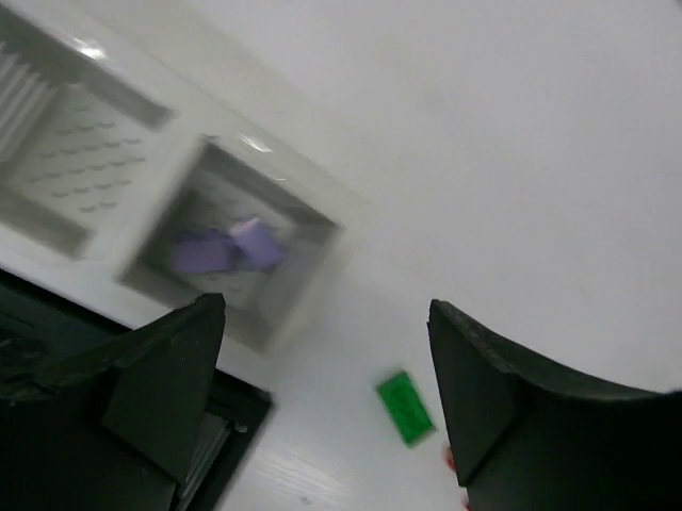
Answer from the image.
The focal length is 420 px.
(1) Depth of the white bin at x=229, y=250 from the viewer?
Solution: 27.0 cm
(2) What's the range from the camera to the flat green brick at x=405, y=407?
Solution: 36.6 cm
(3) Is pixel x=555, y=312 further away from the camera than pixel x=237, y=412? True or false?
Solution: true
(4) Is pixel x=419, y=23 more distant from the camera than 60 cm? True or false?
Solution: false
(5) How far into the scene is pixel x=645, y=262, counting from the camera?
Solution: 45.0 cm
